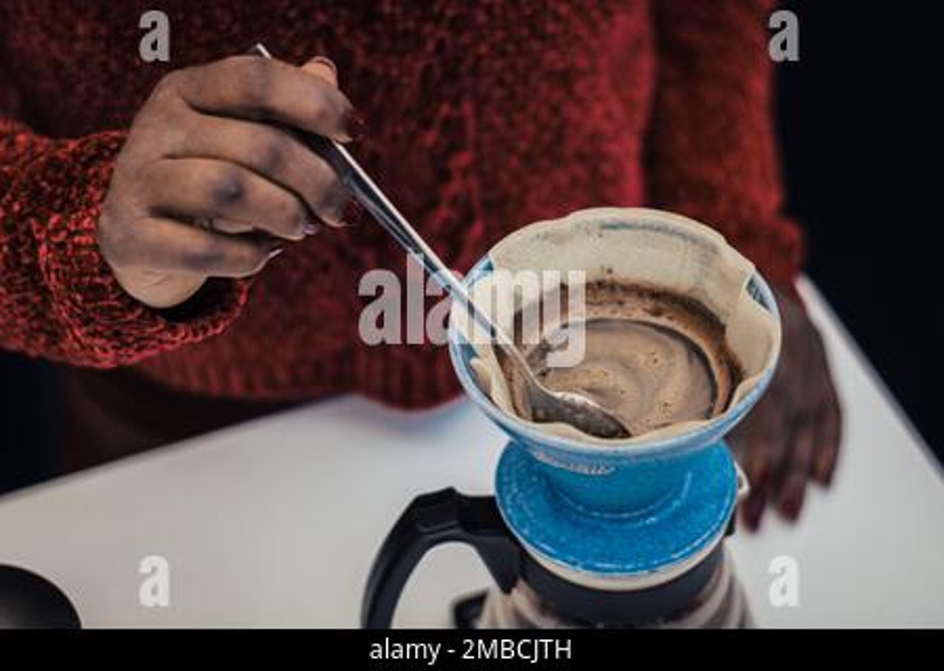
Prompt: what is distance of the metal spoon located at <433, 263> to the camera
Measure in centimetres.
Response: 60.3 cm.

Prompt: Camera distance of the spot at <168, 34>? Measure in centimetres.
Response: 71.2 cm.

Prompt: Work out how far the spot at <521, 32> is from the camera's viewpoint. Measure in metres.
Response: 0.762 m.

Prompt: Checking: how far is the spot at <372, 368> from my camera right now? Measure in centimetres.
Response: 84.5 cm.

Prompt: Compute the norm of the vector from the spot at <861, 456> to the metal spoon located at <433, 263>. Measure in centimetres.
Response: 29.5 cm.

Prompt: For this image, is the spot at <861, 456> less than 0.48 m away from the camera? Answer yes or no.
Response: No.

